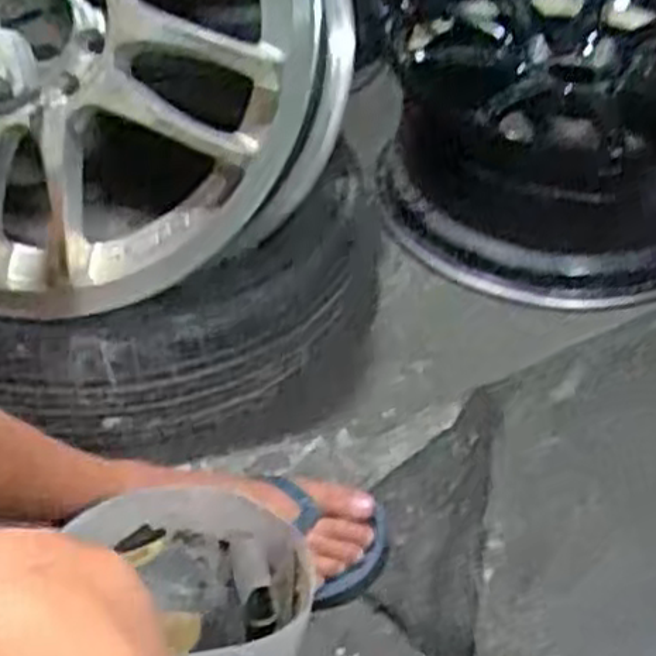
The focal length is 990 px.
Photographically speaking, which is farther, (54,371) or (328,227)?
(328,227)

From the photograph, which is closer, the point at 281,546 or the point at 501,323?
the point at 281,546

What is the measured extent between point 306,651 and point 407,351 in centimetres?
36.6

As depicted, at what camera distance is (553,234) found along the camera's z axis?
114.0 cm

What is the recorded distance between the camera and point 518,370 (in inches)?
40.30

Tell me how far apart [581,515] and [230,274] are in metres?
0.381

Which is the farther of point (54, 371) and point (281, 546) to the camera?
point (54, 371)

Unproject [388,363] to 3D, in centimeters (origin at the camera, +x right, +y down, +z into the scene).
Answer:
(6.3, 3.7, 103.5)

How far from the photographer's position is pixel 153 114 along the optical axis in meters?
0.801

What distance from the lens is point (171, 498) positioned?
698 mm

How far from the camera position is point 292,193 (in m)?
0.965

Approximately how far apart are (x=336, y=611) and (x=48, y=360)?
1.028ft

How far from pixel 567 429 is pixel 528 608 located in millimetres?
227

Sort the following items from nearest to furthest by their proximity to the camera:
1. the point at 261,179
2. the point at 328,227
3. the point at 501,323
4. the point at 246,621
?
the point at 246,621 → the point at 261,179 → the point at 328,227 → the point at 501,323

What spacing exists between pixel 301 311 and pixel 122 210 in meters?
0.470

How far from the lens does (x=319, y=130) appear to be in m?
0.961

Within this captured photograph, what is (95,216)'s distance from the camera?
1.301m

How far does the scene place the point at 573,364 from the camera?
103.2cm

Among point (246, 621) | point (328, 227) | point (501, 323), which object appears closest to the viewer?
point (246, 621)

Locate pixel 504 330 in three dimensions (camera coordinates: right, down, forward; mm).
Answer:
(190, 3, 1066)

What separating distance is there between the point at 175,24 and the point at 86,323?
248mm

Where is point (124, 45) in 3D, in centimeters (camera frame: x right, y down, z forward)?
(-16.4, -22.8, 81.6)

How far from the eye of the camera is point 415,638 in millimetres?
780
